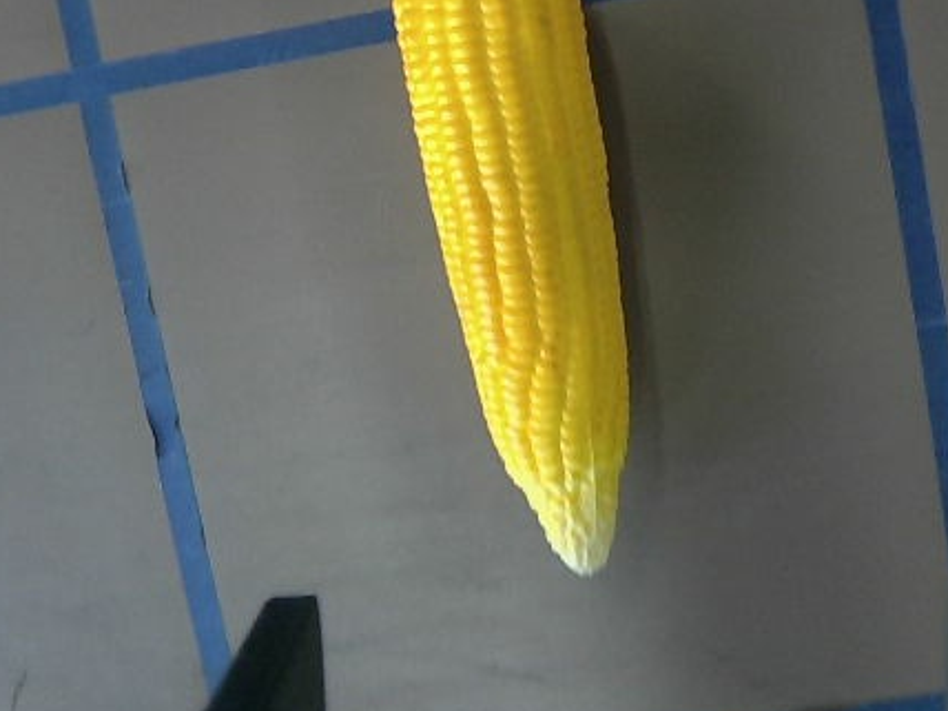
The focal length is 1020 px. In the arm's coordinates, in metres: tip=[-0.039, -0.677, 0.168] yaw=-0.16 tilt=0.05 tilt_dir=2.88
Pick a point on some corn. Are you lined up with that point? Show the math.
Corn: at (488, 16)
Where the gripper would land: (614, 410)
Error right in the image ≈ -0.033 m
Error up in the image ≈ 0.107 m
Image right, in the arm's axes = (cos(yaw), sin(yaw)) = (cos(-0.16), sin(-0.16)) = (0.987, -0.159)
Image up, in the arm's axes = (-sin(yaw), cos(yaw)) = (0.159, 0.987)
Move = error right × image right + error up × image up = -0.033 × (0.987, -0.159) + 0.107 × (0.159, 0.987) = (-0.016, 0.111) m
New position = tip + move = (-0.039, -0.677) + (-0.016, 0.111) = (-0.055, -0.566) m
Length of the move = √((-0.016)² + 0.111²) = 0.112 m
Lined up (within 0.02 m)? 0.112 ≥ 0.02, so no
